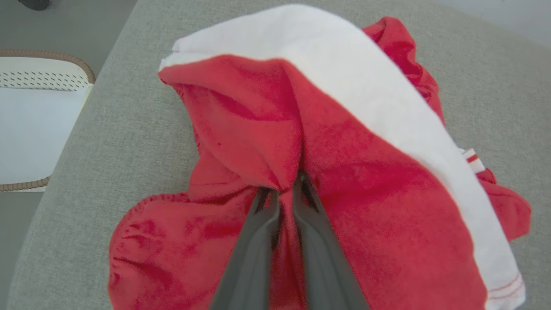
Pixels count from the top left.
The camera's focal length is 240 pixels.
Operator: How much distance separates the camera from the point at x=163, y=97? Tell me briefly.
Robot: 18.0 cm.
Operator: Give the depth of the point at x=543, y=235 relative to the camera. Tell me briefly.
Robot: It's 17.1 cm away.
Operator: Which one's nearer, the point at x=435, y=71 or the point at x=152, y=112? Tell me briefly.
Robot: The nearer one is the point at x=152, y=112.
